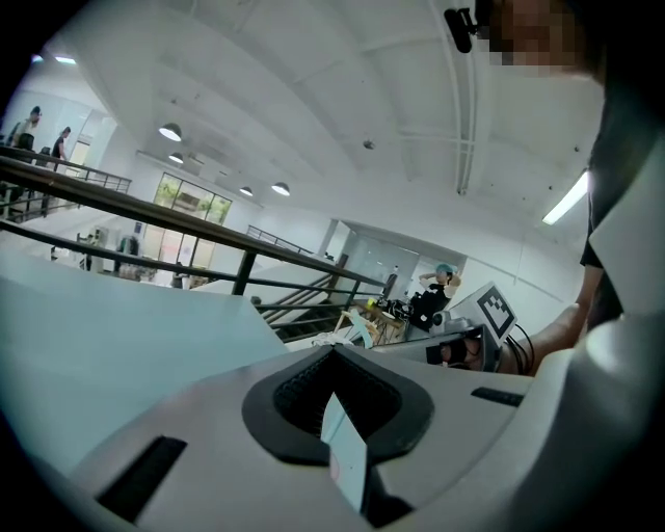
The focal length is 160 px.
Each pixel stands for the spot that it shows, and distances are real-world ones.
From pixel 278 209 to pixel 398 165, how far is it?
451.7 cm

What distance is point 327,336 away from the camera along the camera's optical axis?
1343 millimetres

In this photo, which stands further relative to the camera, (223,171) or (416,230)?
(223,171)

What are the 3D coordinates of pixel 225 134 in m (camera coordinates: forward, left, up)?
(3.353, 3.186, 3.973)

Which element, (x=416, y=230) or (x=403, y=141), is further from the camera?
(x=416, y=230)

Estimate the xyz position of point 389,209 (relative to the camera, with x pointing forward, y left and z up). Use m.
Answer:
(3.598, -1.406, 1.391)

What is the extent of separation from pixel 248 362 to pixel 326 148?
4558mm

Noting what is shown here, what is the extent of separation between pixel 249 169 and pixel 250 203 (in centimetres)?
135.1

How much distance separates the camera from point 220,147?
3.93 m

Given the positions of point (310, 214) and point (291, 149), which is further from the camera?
point (310, 214)

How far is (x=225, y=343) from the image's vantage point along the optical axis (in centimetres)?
39.0

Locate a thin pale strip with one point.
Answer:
[345,453]

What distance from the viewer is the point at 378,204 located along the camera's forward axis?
3764mm

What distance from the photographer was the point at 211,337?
382 millimetres

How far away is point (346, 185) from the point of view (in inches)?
171.54

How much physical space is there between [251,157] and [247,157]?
19.2 cm

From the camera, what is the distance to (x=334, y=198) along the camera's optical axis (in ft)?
14.91

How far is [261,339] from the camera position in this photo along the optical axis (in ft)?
1.58
